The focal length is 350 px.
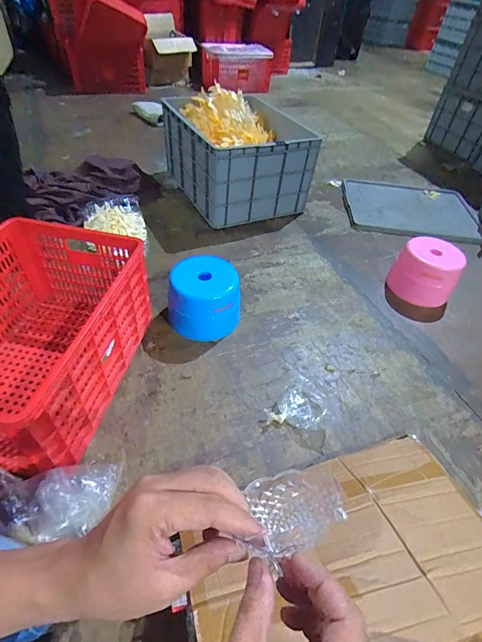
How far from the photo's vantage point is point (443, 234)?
181.7 centimetres

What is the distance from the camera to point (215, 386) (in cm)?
105.2

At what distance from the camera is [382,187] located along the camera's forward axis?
2152mm

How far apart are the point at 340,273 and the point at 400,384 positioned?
573 mm

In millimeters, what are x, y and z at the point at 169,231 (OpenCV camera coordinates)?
(-335, -416, 1617)

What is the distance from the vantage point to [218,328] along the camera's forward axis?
1149 millimetres

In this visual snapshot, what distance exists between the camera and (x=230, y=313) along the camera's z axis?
45.39 inches

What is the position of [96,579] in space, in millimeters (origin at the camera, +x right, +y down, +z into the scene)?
(-95, 169, 227)

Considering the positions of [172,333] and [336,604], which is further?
[172,333]

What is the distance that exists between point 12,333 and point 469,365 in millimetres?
1521

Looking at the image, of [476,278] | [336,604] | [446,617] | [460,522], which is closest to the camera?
[336,604]

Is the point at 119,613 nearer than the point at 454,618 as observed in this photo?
Yes

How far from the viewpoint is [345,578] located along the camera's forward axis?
599 millimetres

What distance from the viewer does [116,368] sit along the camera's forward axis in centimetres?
100.9

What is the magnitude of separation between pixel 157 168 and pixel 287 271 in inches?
42.51

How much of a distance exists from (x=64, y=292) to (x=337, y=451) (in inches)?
40.45

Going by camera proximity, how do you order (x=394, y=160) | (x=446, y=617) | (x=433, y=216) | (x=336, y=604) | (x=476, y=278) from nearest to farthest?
1. (x=336, y=604)
2. (x=446, y=617)
3. (x=476, y=278)
4. (x=433, y=216)
5. (x=394, y=160)

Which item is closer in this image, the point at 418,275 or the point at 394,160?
the point at 418,275

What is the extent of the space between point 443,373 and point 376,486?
0.558 metres

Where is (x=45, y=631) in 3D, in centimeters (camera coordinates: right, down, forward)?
(-32.5, 51.6, 57.8)

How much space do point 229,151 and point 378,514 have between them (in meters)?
1.352

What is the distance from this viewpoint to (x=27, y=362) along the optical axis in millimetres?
1051

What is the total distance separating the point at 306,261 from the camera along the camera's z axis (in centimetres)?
154.0
